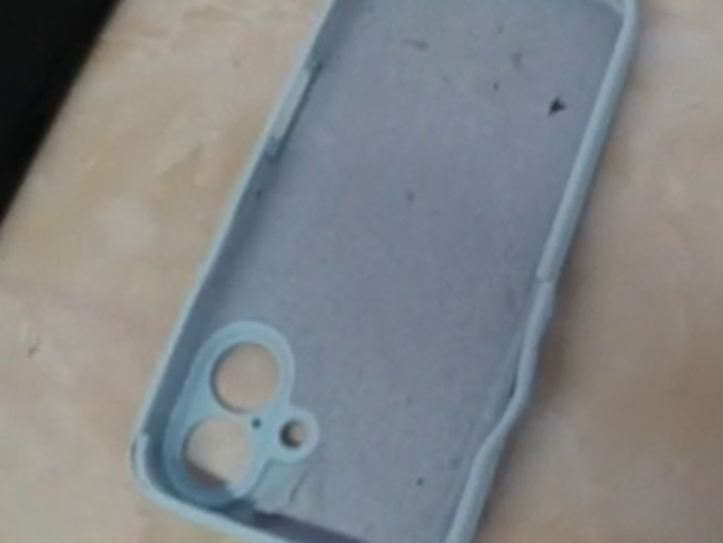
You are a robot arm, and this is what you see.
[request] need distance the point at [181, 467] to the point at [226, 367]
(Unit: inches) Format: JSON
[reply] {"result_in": 1.0}
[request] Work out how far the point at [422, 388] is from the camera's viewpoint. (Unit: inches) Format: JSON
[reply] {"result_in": 9.1}
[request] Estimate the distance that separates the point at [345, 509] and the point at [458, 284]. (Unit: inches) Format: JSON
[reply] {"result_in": 2.2}
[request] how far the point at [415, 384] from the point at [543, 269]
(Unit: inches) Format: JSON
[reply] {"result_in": 1.4}
